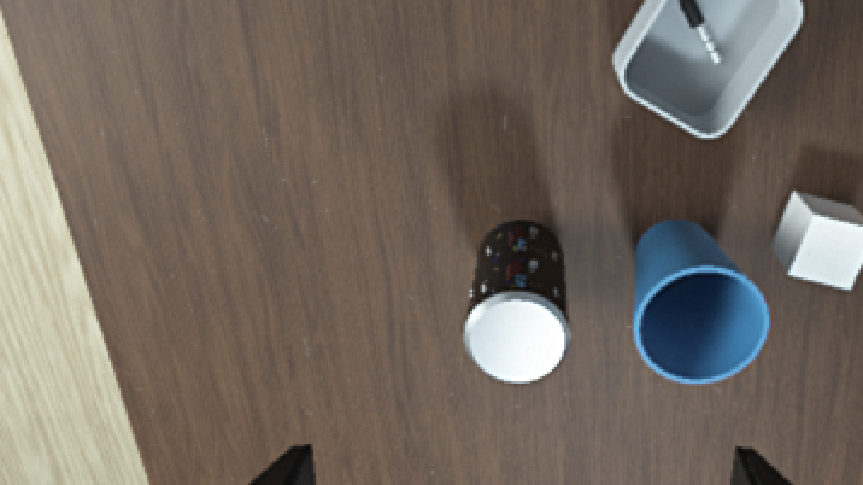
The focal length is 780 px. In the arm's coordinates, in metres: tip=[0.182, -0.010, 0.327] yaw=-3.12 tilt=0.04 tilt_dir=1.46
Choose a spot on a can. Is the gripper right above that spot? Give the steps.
Can: pixel (519, 302)
Where the gripper would land: (533, 86)
Gap right in the image ~ -0.006 m
Gap up in the image ~ -0.105 m
Image right, in the arm's axes = (cos(yaw), sin(yaw)) = (cos(-3.12), sin(-3.12)) = (-1.000, -0.022)
Image up, in the arm's axes = (-sin(yaw), cos(yaw)) = (0.022, -1.000)
Move = gap right * image right + gap up * image up = -0.006 * (-1.000, -0.022) + (-0.105) * (0.022, -1.000) = (0.004, 0.105) m
New position = tip + move = (0.182, -0.010) + (0.004, 0.105) = (0.186, 0.095) m
Length of the move = sqrt(0.004**2 + 0.105**2) = 0.105 m
Lined up (within 0.02 m)? 0.105 >= 0.02, so no
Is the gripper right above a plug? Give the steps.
Plug: pixel (697, 25)
Where the gripper would land: (533, 86)
Gap right in the image ~ 0.108 m
Gap up in the image ~ 0.046 m
Image right, in the arm's axes = (cos(yaw), sin(yaw)) = (cos(-3.12), sin(-3.12)) = (-1.000, -0.022)
Image up, in the arm's axes = (-sin(yaw), cos(yaw)) = (0.022, -1.000)
Move = gap right * image right + gap up * image up = 0.108 * (-1.000, -0.022) + 0.046 * (0.022, -1.000) = (-0.107, -0.048) m
New position = tip + move = (0.182, -0.010) + (-0.107, -0.048) = (0.075, -0.058) m
Length of the move = sqrt((-0.107)**2 + (-0.048)**2) = 0.117 m
Lined up (within 0.02 m)? 0.117 >= 0.02, so no
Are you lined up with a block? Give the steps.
Block: pixel (823, 240)
Where the gripper would land: (533, 86)
Gap right in the image ~ 0.203 m
Gap up in the image ~ -0.093 m
Image right, in the arm's axes = (cos(yaw), sin(yaw)) = (cos(-3.12), sin(-3.12)) = (-1.000, -0.022)
Image up, in the arm's axes = (-sin(yaw), cos(yaw)) = (0.022, -1.000)
Move = gap right * image right + gap up * image up = 0.203 * (-1.000, -0.022) + (-0.093) * (0.022, -1.000) = (-0.205, 0.089) m
New position = tip + move = (0.182, -0.010) + (-0.205, 0.089) = (-0.023, 0.079) m
Length of the move = sqrt((-0.205)**2 + 0.089**2) = 0.223 m
Lined up (within 0.02 m)? 0.223 >= 0.02, so no
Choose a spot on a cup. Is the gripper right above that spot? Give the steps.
Cup: pixel (693, 307)
Where the gripper would land: (533, 86)
Gap right in the image ~ 0.121 m
Gap up in the image ~ -0.158 m
Image right, in the arm's axes = (cos(yaw), sin(yaw)) = (cos(-3.12), sin(-3.12)) = (-1.000, -0.022)
Image up, in the arm's axes = (-sin(yaw), cos(yaw)) = (0.022, -1.000)
Move = gap right * image right + gap up * image up = 0.121 * (-1.000, -0.022) + (-0.158) * (0.022, -1.000) = (-0.124, 0.155) m
New position = tip + move = (0.182, -0.010) + (-0.124, 0.155) = (0.058, 0.145) m
Length of the move = sqrt((-0.124)**2 + 0.155**2) = 0.198 m
Lined up (within 0.02 m)? 0.198 >= 0.02, so no
